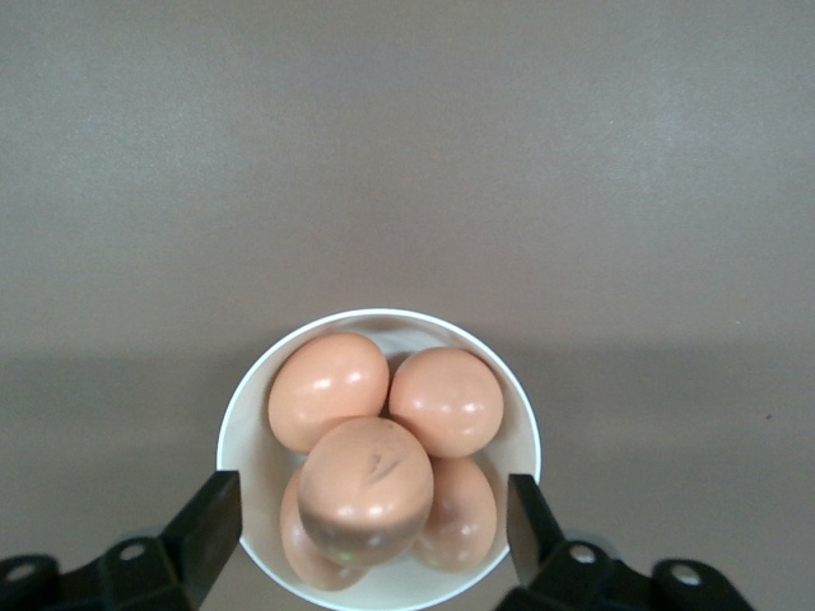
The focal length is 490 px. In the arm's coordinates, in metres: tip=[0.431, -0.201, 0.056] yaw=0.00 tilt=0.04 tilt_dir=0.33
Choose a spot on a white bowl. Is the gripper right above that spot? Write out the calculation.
White bowl: at (400, 584)
Spot straight below the gripper: (378, 486)
Offset right in the picture: about 0.007 m
Offset up in the picture: about -0.052 m
Picture right, in the arm's axes = (cos(yaw), sin(yaw)) = (cos(0.00), sin(0.00)) = (1.000, 0.000)
Picture up, in the arm's axes = (-sin(yaw), cos(yaw)) = (0.000, 1.000)
Move = offset right * picture right + offset up * picture up = 0.007 * (1.000, 0.000) + (-0.052) * (0.000, 1.000) = (0.007, -0.052) m
Target = tip + move = (0.431, -0.201) + (0.007, -0.052) = (0.438, -0.253) m
Length of the move = sqrt(0.007^2 + (-0.052)^2) = 0.052 m
Lined up (within 0.02 m)? 0.052 >= 0.02, so no
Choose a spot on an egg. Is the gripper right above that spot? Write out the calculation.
Egg: at (335, 378)
Spot straight below the gripper: (378, 486)
Offset right in the picture: about -0.015 m
Offset up in the picture: about 0.032 m
Picture right, in the arm's axes = (cos(yaw), sin(yaw)) = (cos(0.00), sin(0.00)) = (1.000, 0.000)
Picture up, in the arm's axes = (-sin(yaw), cos(yaw)) = (0.000, 1.000)
Move = offset right * picture right + offset up * picture up = -0.015 * (1.000, 0.000) + 0.032 * (0.000, 1.000) = (-0.015, 0.032) m
Target = tip + move = (0.431, -0.201) + (-0.015, 0.032) = (0.416, -0.169) m
Length of the move = sqrt((-0.015)^2 + 0.032^2) = 0.035 m
Lined up (within 0.02 m)? 0.035 >= 0.02, so no
